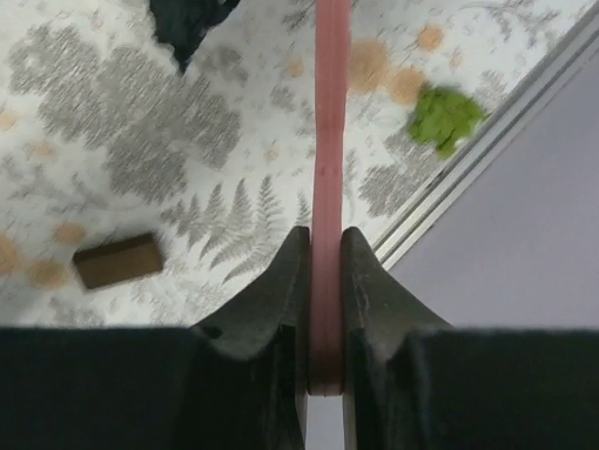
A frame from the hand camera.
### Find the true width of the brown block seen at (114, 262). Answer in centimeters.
2.9 cm

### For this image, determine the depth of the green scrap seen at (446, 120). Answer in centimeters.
39.8 cm

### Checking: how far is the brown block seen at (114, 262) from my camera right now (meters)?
0.378 m

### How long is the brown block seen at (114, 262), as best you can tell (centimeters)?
6.0 cm

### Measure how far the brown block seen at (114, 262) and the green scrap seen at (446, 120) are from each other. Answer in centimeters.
27.5 cm

